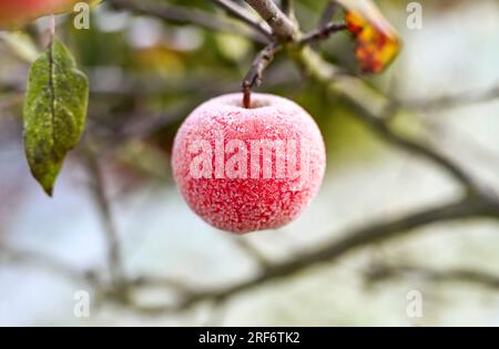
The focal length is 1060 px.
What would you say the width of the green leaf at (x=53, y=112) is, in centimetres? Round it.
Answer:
About 3 centimeters.
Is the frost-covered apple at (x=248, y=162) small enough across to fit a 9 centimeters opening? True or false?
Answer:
true
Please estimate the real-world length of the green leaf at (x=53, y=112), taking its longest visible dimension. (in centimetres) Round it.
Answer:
About 7 centimeters, I think.
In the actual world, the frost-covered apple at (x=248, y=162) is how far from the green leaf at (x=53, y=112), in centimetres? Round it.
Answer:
Around 9 centimeters, point to point.
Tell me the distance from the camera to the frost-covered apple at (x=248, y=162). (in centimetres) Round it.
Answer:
About 47 centimeters.
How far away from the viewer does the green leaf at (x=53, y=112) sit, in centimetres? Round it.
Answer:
Roughly 47 centimeters from the viewpoint.
